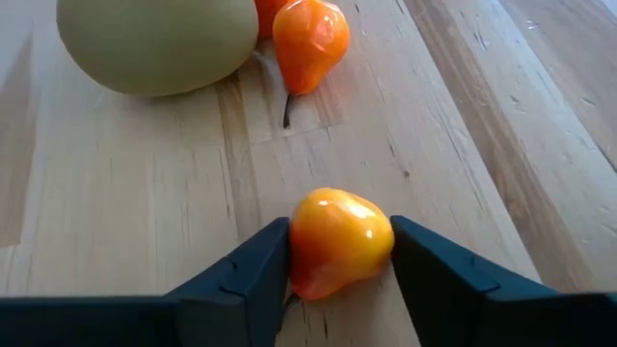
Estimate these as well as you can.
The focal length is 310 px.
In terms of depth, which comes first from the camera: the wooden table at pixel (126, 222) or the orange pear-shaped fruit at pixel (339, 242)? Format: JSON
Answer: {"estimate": "orange pear-shaped fruit"}
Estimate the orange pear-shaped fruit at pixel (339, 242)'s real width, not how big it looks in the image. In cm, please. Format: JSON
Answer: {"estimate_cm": 3.0}
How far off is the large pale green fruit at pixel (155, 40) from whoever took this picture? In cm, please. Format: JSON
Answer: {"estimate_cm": 10.8}
